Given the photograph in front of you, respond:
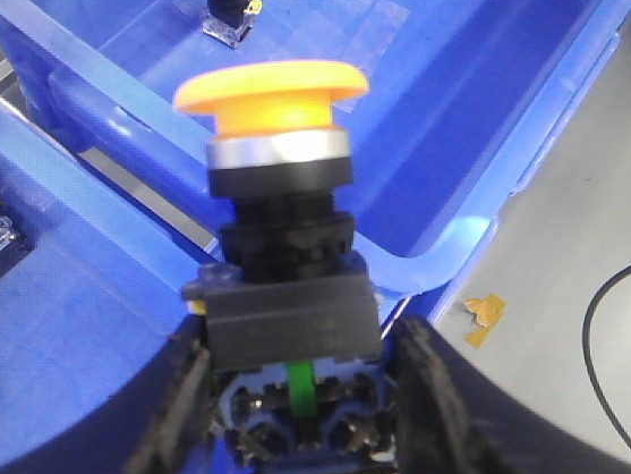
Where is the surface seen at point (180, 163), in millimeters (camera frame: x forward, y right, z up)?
(260, -64, 35)

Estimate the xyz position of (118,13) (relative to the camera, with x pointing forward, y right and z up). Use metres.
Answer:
(0.437, -0.157, 0.178)

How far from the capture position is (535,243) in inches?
50.99

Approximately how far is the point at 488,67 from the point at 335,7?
14.5 centimetres

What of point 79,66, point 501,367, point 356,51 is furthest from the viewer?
point 501,367

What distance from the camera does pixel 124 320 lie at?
1.213ft

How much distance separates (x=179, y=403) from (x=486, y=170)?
212 millimetres

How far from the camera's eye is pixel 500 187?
0.855ft

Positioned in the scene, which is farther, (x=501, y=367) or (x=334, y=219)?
(x=501, y=367)

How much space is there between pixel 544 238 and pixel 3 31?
48.34 inches

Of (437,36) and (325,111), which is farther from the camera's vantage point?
(437,36)

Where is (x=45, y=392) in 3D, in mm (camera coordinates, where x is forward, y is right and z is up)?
(350, -170, -98)

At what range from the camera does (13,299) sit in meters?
0.367

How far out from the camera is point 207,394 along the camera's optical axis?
0.104 metres

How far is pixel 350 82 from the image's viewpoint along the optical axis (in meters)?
0.105

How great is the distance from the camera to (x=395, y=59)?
19.17 inches

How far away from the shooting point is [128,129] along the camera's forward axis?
263mm

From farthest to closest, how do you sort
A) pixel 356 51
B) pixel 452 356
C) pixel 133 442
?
pixel 356 51 > pixel 452 356 > pixel 133 442

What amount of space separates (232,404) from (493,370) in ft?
3.827

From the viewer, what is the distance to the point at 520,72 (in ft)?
1.624

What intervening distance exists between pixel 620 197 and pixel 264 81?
4.748 ft

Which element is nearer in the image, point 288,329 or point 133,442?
point 133,442

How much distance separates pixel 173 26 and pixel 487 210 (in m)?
0.323
